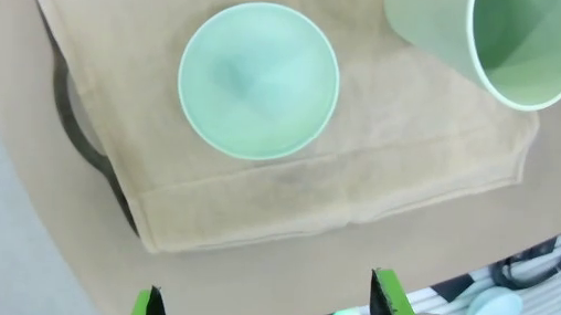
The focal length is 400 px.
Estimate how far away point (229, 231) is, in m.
0.38
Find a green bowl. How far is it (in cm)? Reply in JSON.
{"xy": [257, 82], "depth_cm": 30.9}
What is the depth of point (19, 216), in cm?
128.5
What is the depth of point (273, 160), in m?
0.36
